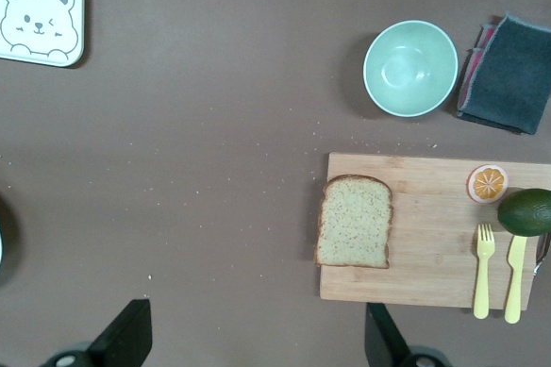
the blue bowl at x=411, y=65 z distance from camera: 0.501 m
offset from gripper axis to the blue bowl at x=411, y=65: right: 0.188 m and up: 0.174 m
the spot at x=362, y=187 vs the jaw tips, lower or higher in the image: higher
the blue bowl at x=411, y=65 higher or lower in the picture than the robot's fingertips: higher
